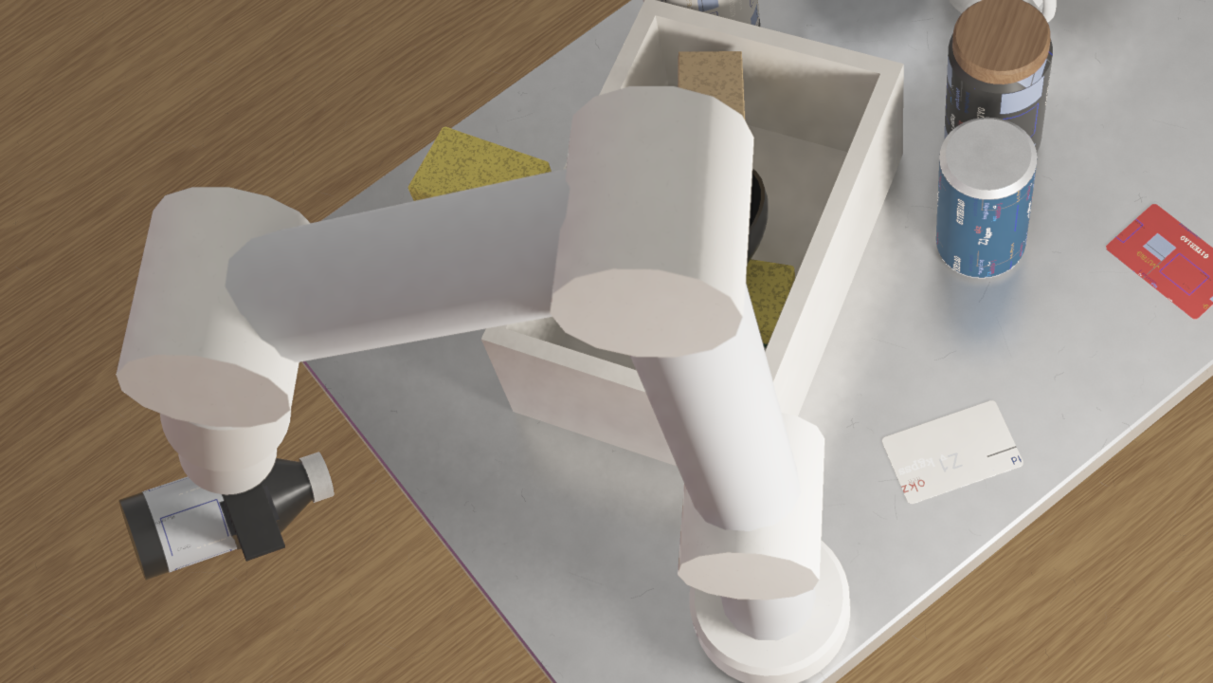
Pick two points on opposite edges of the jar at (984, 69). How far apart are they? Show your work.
Actual span ≈ 7.1 cm
Endpoints: (948, 64), (1049, 78)
Span in pixels = √((1049 - 948)² + (78 - 64)²) = 102 px
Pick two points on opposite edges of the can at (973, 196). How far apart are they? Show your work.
Actual span ≈ 6.3 cm
Endpoints: (938, 195), (1031, 200)
Span in pixels = √((1031 - 938)² + (200 - 195)²) = 93 px
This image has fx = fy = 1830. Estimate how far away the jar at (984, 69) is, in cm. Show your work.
Depth = focal length × actual span / span in pixels = 1830 × 7.1 / 102 = 127.4 cm
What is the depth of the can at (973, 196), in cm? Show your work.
Depth = focal length × actual span / span in pixels = 1830 × 6.3 / 93 = 124.0 cm
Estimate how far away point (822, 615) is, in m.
1.220
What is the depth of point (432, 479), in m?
1.343
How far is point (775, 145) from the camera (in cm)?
142.7
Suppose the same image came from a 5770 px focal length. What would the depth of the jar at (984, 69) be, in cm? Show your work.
Depth = focal length × actual span / span in pixels = 5770 × 7.1 / 102 = 401.6 cm
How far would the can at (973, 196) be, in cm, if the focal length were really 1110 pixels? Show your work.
Depth = focal length × actual span / span in pixels = 1110 × 6.3 / 93 = 75.2 cm
